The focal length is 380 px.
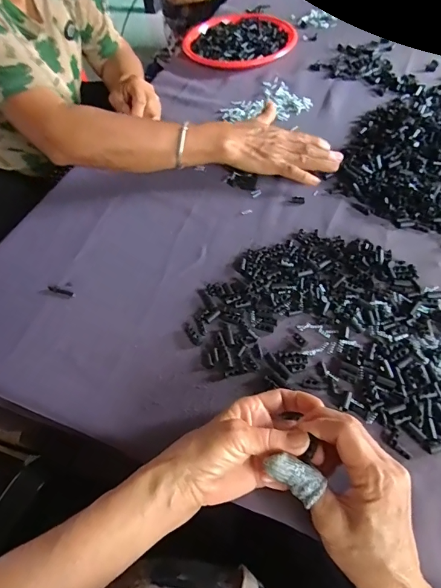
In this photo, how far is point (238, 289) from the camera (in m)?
0.44

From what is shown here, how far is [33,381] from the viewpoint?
387 millimetres

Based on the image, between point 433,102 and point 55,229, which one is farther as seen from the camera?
point 433,102

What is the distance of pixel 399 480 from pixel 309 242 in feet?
0.95

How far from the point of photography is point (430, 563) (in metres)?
0.28

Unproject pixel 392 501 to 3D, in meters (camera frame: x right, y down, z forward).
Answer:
(0.112, 0.135, 0.247)

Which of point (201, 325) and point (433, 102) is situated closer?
point (201, 325)

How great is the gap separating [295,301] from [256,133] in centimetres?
25.5

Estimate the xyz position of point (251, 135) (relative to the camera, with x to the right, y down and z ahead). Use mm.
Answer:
(43, -219, 523)

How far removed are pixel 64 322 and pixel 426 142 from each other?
0.54 m

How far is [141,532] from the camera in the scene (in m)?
0.28

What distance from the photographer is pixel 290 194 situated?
537 mm

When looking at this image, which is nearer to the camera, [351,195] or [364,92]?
[351,195]

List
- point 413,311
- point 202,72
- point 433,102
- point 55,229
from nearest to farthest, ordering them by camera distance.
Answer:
point 413,311 → point 55,229 → point 433,102 → point 202,72

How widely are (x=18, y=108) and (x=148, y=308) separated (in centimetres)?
29.6

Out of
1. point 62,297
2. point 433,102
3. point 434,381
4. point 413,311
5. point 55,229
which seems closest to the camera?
point 434,381

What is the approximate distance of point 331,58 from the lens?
76.0 cm

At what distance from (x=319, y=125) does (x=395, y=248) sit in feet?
0.97

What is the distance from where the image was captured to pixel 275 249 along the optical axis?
0.47 m

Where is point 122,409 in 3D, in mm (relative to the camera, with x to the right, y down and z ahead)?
(-94, 111, 364)

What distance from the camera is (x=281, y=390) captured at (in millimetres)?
336

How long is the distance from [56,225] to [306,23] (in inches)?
29.46

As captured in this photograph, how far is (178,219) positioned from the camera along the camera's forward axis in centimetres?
52.1
